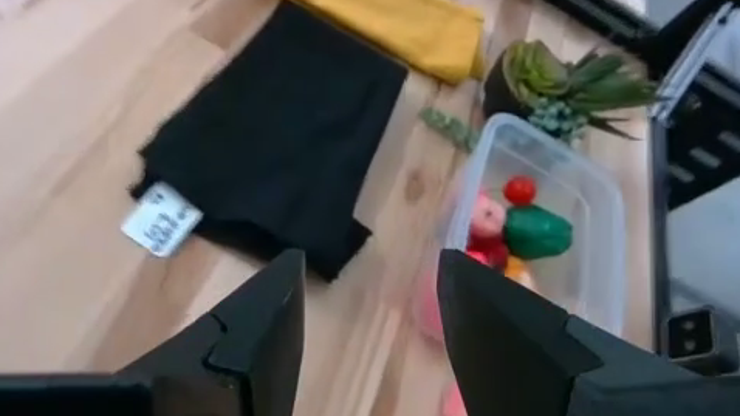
distance camera to the point at [621, 240]:
374 mm
range to the point at [175, 53]:
387 mm
lens-to-point at [542, 375] distance:
67 mm
